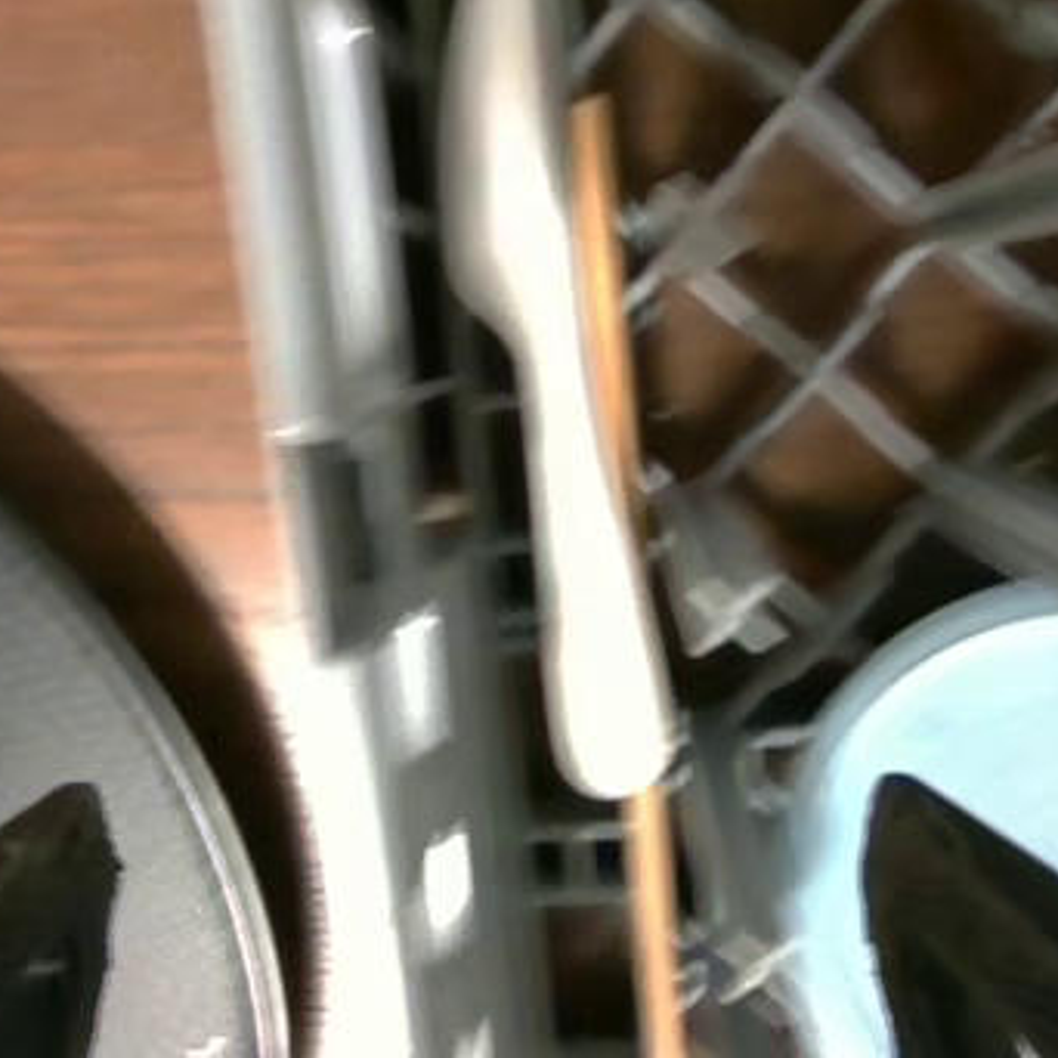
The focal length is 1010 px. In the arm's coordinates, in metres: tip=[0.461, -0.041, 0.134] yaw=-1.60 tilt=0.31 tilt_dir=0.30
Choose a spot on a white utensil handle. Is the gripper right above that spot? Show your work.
White utensil handle: pixel (598, 645)
Where the gripper would land: (547, 594)
Gap right in the image: about 0.011 m
Gap up in the image: about -0.009 m
Image right, in the arm's axes = (cos(yaw), sin(yaw)) = (cos(-1.60), sin(-1.60)) = (-0.029, -1.000)
Image up, in the arm's axes = (-sin(yaw), cos(yaw)) = (1.000, -0.029)
Move = gap right * image right + gap up * image up = 0.011 * (-0.029, -1.000) + (-0.009) * (1.000, -0.029) = (-0.009, -0.011) m
New position = tip + move = (0.461, -0.041) + (-0.009, -0.011) = (0.452, -0.052) m
Length of the move = sqrt((-0.009)^2 + (-0.011)^2) = 0.014 m
Lined up (within 0.02 m)? 0.014 < 0.02, so yes
